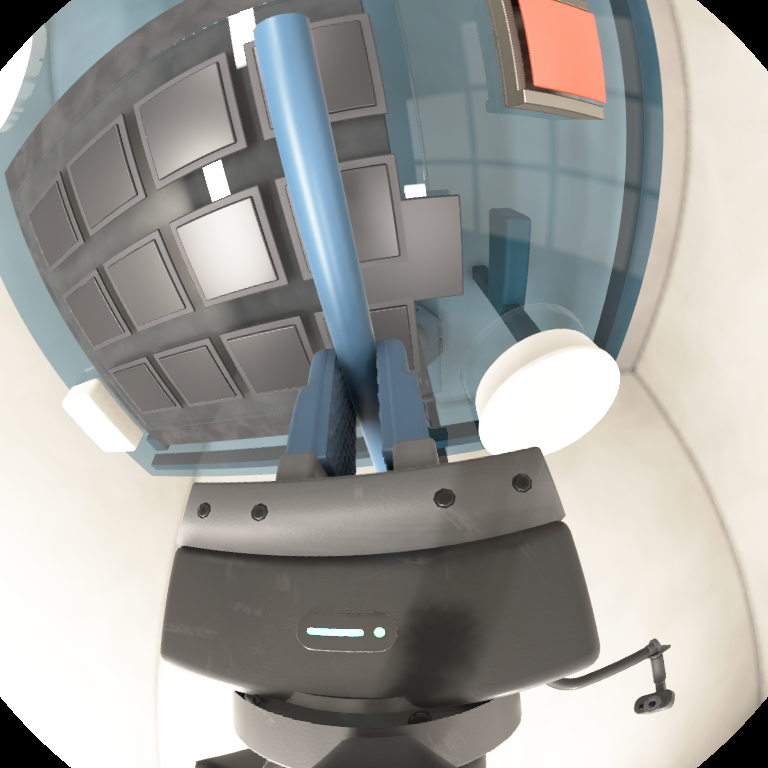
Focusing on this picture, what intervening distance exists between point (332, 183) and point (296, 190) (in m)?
0.01

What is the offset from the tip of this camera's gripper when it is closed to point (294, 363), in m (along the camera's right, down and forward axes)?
(-0.101, -0.022, 0.222)

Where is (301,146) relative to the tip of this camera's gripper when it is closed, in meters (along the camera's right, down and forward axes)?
(-0.013, -0.059, -0.072)

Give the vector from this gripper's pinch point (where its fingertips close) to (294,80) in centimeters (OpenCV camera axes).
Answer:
(-1.4, -7.4, -8.6)

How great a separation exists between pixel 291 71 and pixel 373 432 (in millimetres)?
141

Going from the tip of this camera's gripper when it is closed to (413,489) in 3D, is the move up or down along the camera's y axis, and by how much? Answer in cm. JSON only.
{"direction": "down", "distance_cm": 2.6}

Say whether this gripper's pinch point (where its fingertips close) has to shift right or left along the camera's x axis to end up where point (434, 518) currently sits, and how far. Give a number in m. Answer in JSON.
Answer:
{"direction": "right", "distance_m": 0.019}

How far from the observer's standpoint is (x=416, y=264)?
27.9 centimetres

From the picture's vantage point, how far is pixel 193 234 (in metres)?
0.23

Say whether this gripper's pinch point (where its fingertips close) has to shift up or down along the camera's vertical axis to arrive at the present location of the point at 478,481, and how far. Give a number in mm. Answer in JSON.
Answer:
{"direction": "down", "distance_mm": 24}

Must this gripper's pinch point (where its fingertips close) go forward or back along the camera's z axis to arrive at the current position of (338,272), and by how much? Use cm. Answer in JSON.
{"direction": "back", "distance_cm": 4.5}

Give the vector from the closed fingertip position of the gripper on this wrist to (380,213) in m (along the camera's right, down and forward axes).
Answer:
(0.005, -0.151, 0.109)

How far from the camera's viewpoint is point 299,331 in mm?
326

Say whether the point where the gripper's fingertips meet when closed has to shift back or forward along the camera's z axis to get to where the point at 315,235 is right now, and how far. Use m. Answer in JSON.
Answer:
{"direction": "back", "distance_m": 0.054}

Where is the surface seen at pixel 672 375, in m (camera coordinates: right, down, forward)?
(1.587, -0.047, 1.096)

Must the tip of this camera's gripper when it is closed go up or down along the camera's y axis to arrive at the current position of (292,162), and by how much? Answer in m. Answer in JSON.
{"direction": "up", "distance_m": 0.057}

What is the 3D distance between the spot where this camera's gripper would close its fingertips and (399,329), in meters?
0.21

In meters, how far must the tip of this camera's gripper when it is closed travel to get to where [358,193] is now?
0.19

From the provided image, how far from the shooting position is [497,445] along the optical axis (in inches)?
17.48
